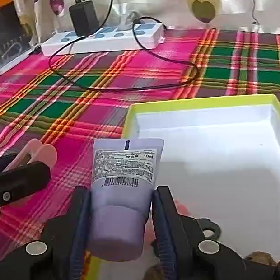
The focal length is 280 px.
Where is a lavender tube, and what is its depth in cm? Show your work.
Location: (123, 184)
Edge pixels: (91, 197), (151, 201)
Size in the image = √((151 - 91)² + (201 - 197)²) = 60 px
Real size ≈ 2.5 cm
Distance from the camera = focal length × real size / size in the image = 280 × 2.5 / 60 = 11.7 cm
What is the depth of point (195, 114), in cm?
27.6
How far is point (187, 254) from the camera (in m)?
0.075
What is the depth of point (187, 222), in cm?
9.3
